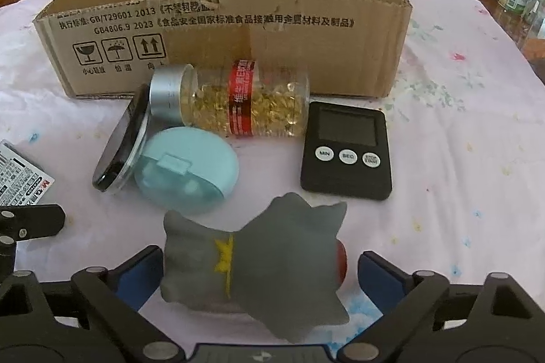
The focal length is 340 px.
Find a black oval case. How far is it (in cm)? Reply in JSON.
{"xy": [122, 144], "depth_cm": 16.8}
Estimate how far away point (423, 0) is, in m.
0.351
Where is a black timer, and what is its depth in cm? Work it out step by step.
Location: (345, 148)
Edge pixels: (304, 145), (389, 156)
Apparent size = √((389 − 304)² + (156 − 145)²) = 86 px
Real size ≈ 5.1 cm
Depth = focal length × real size / apparent size = 340 × 5.1 / 86 = 20.2 cm
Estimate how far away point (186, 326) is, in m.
0.142
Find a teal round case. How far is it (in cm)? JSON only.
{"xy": [186, 171], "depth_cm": 16.8}
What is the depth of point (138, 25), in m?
0.185
